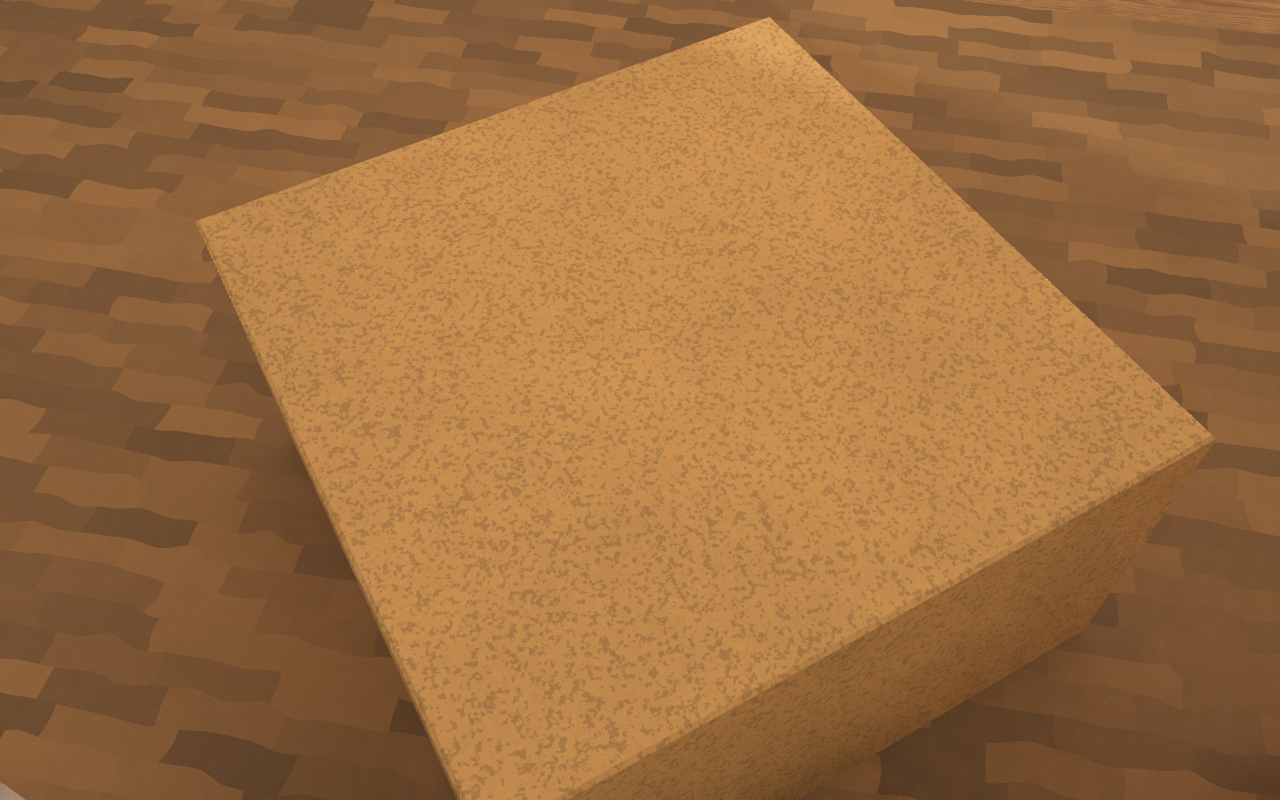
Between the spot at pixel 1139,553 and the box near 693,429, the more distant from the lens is the spot at pixel 1139,553.
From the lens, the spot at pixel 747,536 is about 0.190 m away.
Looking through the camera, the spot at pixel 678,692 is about 0.174 m away.
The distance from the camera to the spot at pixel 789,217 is 0.235 m.
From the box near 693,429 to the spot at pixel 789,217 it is 0.058 m.
